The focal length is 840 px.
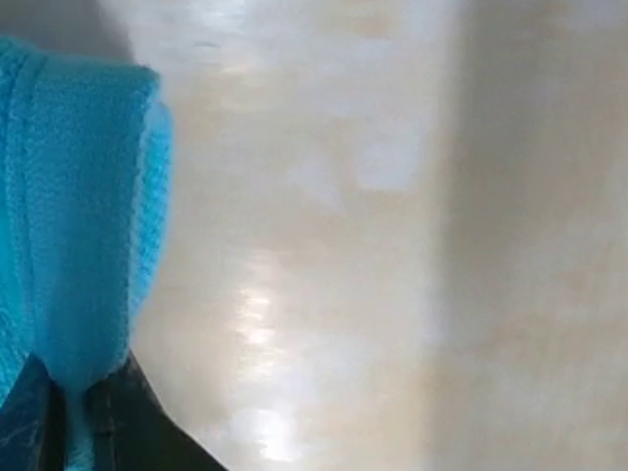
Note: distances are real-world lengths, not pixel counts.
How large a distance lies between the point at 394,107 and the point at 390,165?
11 millimetres

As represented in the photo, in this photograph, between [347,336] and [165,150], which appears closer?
[165,150]

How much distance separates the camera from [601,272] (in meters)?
0.182

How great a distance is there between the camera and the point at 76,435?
99 mm

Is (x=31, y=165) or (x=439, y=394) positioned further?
(x=439, y=394)

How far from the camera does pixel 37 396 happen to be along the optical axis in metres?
0.107

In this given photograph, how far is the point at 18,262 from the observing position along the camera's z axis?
11.8cm

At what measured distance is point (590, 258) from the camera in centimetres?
17.9

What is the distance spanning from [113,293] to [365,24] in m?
0.055

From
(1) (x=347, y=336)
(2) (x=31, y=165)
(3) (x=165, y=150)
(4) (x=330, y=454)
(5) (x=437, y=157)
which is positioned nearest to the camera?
(2) (x=31, y=165)

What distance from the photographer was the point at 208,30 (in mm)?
123

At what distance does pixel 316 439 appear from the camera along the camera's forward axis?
18.9 centimetres

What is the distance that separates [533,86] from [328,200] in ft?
0.123

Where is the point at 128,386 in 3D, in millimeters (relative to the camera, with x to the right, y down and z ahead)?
(-26, 21, 115)

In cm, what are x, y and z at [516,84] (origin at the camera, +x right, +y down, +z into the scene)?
(3.2, -2.4, 14.7)

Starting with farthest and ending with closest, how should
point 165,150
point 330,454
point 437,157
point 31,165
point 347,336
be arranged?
point 330,454 > point 347,336 > point 437,157 > point 165,150 > point 31,165

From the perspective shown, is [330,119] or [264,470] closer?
[330,119]

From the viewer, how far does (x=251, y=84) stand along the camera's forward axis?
0.131 meters

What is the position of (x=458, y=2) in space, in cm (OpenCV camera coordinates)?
(2.1, -3.5, 13.5)

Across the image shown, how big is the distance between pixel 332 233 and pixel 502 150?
32mm

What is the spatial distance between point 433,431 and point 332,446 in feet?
0.077

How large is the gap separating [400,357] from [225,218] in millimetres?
55

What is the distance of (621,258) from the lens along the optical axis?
0.596 feet
